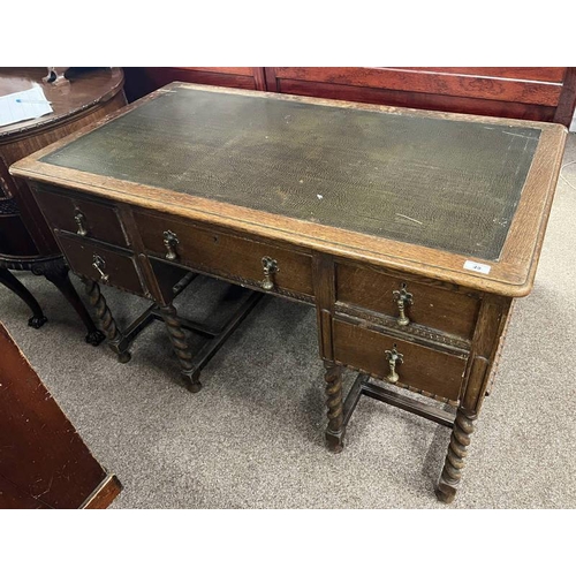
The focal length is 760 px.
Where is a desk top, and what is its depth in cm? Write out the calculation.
Pixel: (332, 175)
Edge pixels: (23, 161), (548, 207)
Span in pixels = sqrt((548 - 23)^2 + (207 - 161)^2) = 527 px
Physical span ≈ 113.2 cm
Depth = focal length * physical span / span in pixels = 760 * 113.2 / 527 = 163.2 cm
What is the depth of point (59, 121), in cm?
193.4
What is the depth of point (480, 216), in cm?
145.1
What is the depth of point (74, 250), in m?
1.92
